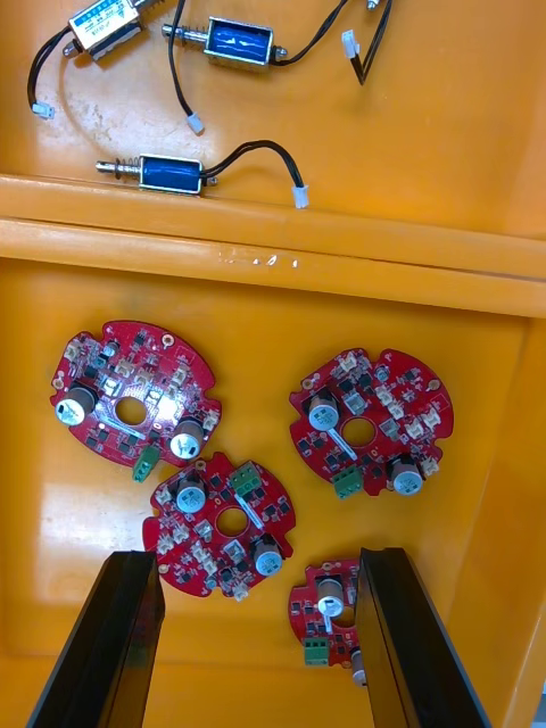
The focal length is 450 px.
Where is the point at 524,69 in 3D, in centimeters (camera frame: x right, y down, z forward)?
(13.1, -14.2, 22.1)

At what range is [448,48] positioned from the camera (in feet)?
0.711

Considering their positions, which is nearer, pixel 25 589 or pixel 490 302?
pixel 490 302

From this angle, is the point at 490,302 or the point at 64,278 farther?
the point at 64,278

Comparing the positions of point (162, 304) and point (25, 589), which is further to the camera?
point (25, 589)

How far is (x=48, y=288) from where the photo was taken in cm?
23.8

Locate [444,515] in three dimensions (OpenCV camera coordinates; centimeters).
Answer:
(11.6, 10.4, 28.3)

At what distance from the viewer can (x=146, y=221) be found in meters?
0.170

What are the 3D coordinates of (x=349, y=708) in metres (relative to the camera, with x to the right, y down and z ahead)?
(0.059, 0.238, 0.296)

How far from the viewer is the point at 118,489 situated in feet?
0.887

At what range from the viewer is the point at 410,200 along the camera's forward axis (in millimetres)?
234

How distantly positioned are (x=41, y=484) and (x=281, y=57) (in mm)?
268

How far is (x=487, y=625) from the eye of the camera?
267mm

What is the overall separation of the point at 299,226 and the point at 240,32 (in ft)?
0.342

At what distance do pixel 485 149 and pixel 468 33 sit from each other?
0.054m

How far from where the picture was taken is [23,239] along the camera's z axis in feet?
0.559

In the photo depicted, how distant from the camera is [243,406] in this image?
0.847 ft

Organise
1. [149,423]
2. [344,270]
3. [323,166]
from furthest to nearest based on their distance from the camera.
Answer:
[149,423] > [323,166] > [344,270]

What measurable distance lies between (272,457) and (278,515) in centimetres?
3.8

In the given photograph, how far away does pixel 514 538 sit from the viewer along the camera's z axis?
0.251 metres

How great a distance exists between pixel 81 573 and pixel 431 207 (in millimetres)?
305

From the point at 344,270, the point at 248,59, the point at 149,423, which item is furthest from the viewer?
the point at 149,423

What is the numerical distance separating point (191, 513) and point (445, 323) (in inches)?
7.21
